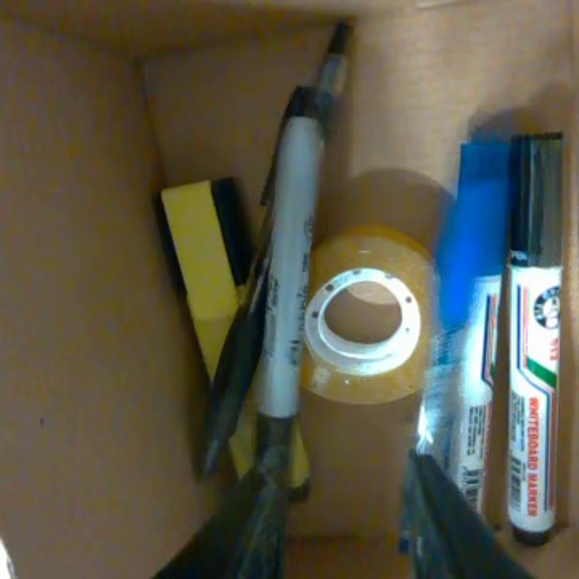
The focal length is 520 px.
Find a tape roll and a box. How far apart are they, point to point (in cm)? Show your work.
Tape roll: at (359, 372), depth ≈ 16.8 cm
Box: at (37, 110), depth ≈ 11.3 cm
Gap in the image plane ≈ 9.7 cm
Depth gap = 16.8 − 11.3 = 5.5 cm
Straight-line distance = √(gap in the image plane² + depth gap²) = √(9.7² + 5.5²) = 11.2 cm
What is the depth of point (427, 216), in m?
0.169
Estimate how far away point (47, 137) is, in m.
0.116
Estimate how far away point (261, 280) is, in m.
0.161
